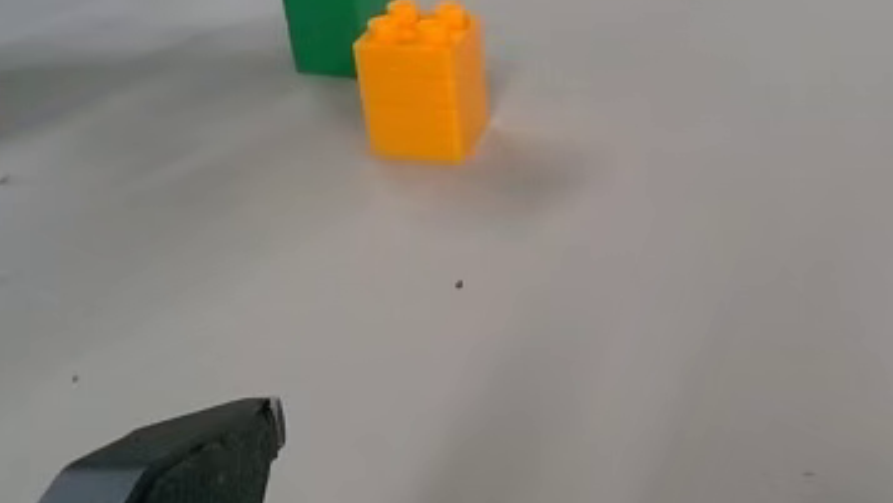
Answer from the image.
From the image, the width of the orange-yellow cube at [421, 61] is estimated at 4.0 centimetres.
